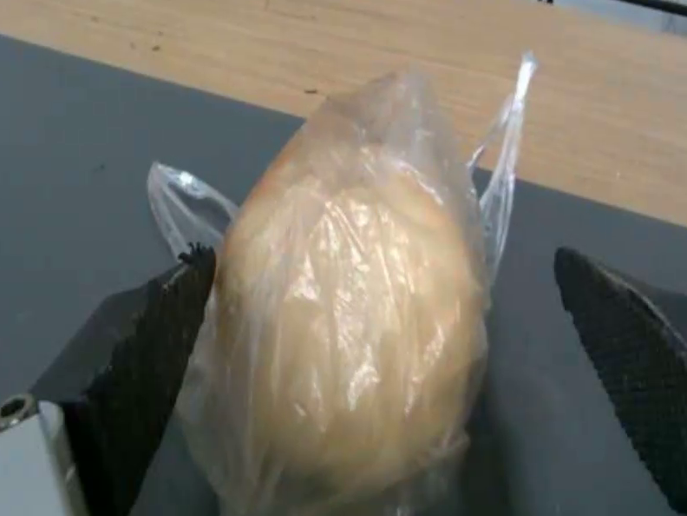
**Question:** What's the depth of the point at column 223, row 181 in this frame? Answer in a sentence.
**Answer:** The camera is 18.8 cm from the point at column 223, row 181.

**Question:** How far from the camera would you say the ball at column 349, row 330 is? Tell me briefly.
**Answer:** Approximately 9.3 cm.

**Question:** Length of the straight line joining the mat at column 44, row 158 and the ball at column 349, row 330? Tell me briefly.
**Answer:** Close to 16.6 cm.

